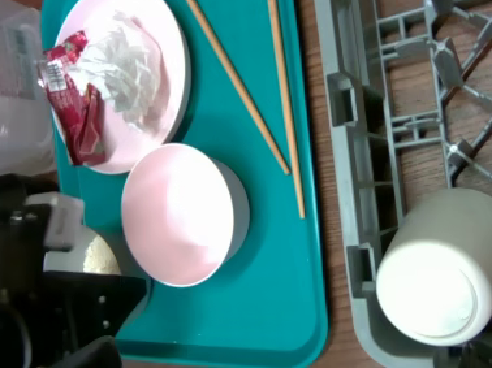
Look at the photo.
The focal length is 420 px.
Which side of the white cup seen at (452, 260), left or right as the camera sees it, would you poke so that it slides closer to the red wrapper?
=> right
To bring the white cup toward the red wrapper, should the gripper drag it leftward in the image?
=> yes
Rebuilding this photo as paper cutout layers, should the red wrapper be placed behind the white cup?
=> yes
